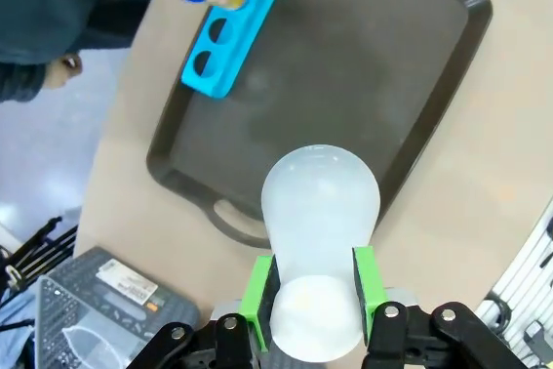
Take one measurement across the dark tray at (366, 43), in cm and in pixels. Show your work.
Real span ~ 22.8 cm
Edges: (258, 37), (416, 159)
Apparent span = sqrt((416 - 258)**2 + (159 - 37)**2) = 200 px
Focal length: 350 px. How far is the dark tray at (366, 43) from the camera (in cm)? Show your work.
Depth = focal length * real span / apparent span = 350 * 22.8 / 200 = 39.9 cm
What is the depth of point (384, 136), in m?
0.401
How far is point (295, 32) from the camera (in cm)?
38.2
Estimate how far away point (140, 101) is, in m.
0.430
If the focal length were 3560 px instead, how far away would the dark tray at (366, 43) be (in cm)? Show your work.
Depth = focal length * real span / apparent span = 3560 * 22.8 / 200 = 405.8 cm
